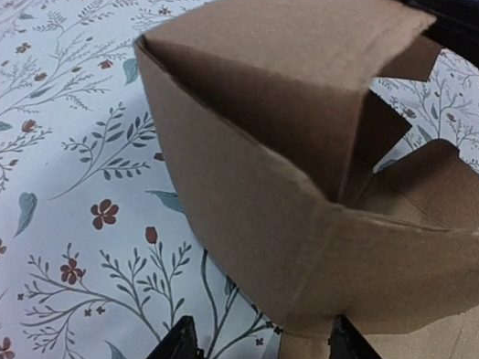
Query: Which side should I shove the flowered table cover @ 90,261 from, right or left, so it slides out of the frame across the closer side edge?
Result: right
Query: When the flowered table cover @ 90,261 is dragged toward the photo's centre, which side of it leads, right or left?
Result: right
